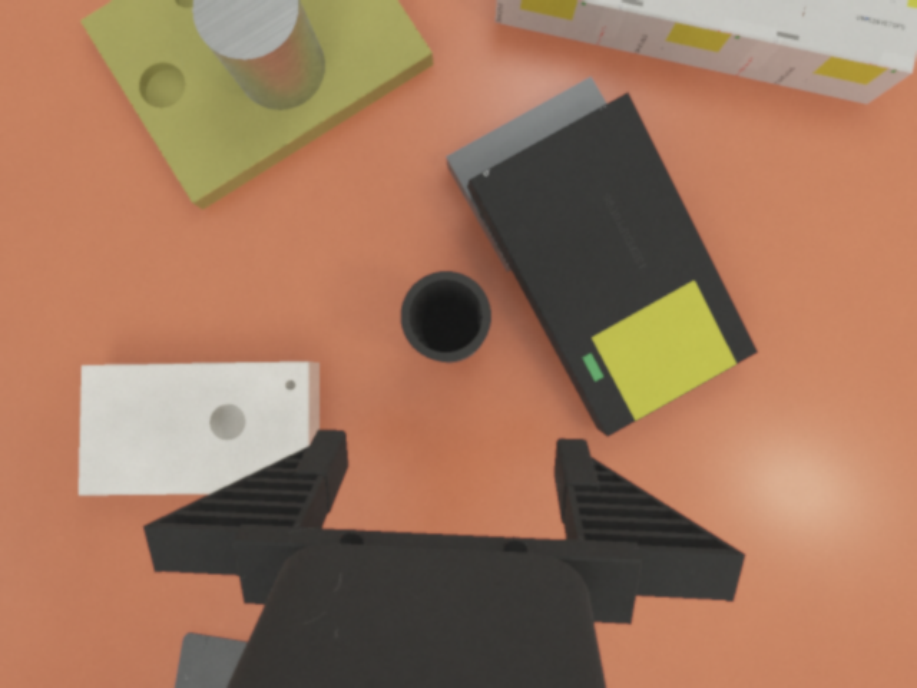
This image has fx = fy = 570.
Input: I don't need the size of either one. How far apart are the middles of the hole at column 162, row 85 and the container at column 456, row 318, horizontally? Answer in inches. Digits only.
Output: 6.7
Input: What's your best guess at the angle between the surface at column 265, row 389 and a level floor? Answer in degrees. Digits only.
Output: 0
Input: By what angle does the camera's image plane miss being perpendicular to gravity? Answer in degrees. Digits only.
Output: 4
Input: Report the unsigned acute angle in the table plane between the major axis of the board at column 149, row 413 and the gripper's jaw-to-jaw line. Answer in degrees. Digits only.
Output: 3
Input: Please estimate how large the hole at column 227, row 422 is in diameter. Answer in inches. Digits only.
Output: 0.6
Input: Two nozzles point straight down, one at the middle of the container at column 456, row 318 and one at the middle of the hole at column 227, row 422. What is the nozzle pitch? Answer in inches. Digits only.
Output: 4.0
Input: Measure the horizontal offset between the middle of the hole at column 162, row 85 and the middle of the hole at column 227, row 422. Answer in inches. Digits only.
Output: 6.1
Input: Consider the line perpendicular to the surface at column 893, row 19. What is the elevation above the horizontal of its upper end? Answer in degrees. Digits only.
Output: 90
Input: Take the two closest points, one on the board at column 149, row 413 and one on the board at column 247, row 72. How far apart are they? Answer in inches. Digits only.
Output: 2.8
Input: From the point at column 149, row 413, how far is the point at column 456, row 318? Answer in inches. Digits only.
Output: 5.3
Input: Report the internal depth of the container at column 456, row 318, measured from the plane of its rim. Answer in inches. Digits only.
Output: 1.8
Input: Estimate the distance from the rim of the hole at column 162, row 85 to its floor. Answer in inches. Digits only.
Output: 0.2
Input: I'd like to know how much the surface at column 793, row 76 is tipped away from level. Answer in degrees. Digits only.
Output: 90
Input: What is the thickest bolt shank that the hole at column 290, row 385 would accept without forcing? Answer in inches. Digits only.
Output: 0.2
